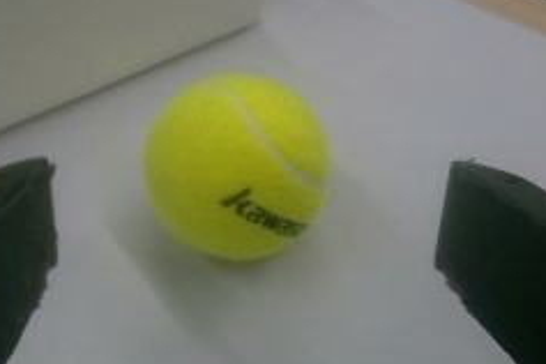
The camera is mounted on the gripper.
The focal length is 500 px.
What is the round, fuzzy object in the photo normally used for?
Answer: Playing tennis
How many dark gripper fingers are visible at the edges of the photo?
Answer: Two
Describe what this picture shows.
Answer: A bright yellow-green tennis ball with black lettering rests on a pale surface between two dark gripper fingers, with a plain pale object behind it at the upper left.
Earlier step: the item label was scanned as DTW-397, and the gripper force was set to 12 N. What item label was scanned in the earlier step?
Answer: The scanned item label was DTW-397.
Determine whether the ball near x=238, y=164 is narrower than 3 centimeters.
Answer: No.
